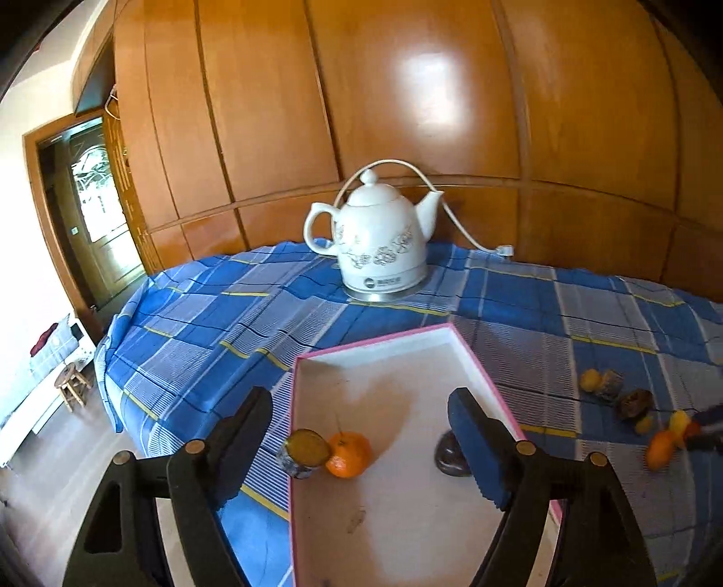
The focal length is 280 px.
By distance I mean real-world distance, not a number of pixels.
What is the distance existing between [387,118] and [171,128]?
0.787 m

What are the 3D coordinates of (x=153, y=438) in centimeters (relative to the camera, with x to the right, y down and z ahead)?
(-27.1, 16.2, 26.5)

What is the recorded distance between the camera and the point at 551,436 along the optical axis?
198 mm

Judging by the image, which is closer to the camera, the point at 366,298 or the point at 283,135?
the point at 366,298

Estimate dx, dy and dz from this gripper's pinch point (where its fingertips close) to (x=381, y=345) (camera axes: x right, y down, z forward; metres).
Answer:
(0.026, 0.000, 0.187)

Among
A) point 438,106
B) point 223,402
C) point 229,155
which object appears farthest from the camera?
point 229,155

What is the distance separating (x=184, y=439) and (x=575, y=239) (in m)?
0.723

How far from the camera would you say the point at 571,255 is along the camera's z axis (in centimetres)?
43.6

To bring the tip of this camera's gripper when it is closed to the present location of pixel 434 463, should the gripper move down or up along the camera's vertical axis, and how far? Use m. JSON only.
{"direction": "down", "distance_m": 0.092}

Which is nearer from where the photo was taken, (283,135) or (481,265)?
(481,265)

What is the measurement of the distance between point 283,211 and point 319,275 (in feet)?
0.928

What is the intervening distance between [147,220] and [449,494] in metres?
1.516

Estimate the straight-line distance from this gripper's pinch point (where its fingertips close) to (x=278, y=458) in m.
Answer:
0.117

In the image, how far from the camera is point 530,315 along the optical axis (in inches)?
13.57

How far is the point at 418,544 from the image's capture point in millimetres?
151

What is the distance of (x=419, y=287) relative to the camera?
1.464 feet

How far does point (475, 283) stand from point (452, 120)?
31.0 cm

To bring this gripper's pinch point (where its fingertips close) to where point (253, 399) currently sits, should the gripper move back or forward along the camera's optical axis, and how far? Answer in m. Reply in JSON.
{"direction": "back", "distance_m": 0.030}

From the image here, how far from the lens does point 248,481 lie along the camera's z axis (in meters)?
0.213

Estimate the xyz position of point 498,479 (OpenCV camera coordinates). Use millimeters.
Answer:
(40, 48, 63)

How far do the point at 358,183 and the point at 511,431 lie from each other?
1.807 feet

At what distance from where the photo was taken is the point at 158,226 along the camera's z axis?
0.991 m

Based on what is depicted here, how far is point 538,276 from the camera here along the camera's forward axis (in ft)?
1.391

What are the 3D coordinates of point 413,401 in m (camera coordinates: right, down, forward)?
(0.055, 0.087, 0.268)

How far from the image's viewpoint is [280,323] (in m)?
0.427

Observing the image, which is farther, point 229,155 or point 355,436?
point 229,155

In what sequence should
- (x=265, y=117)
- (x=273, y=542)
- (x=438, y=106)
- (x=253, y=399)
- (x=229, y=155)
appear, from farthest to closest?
1. (x=229, y=155)
2. (x=265, y=117)
3. (x=438, y=106)
4. (x=273, y=542)
5. (x=253, y=399)
